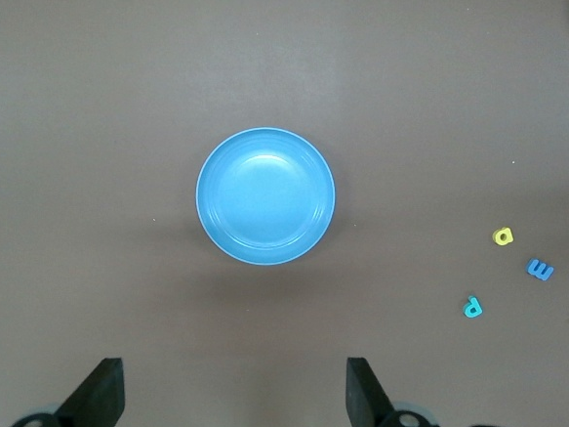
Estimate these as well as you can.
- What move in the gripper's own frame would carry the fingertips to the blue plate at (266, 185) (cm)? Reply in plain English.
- That's 2.0 cm to the right, 8.3 cm up and 39.7 cm forward.
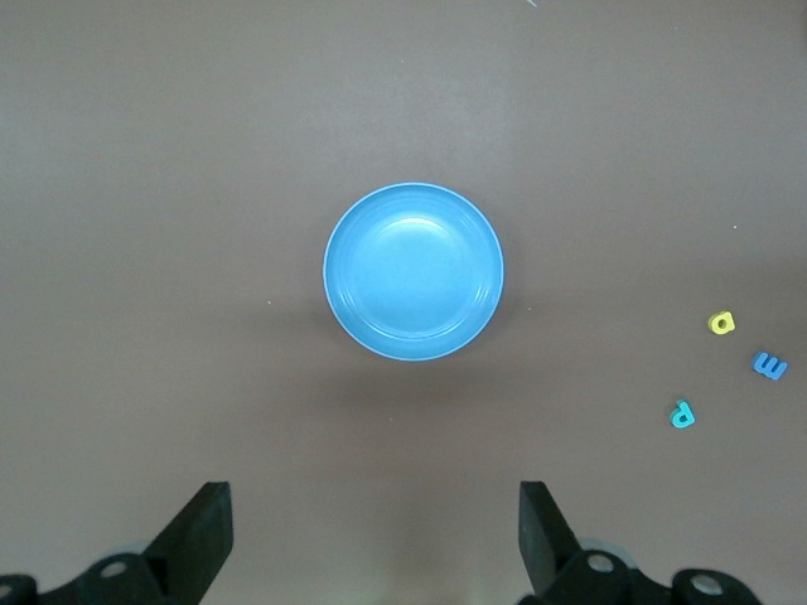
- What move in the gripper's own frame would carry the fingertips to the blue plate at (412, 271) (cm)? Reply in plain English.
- That's 1.6 cm to the right, 6.9 cm up and 39.7 cm forward.
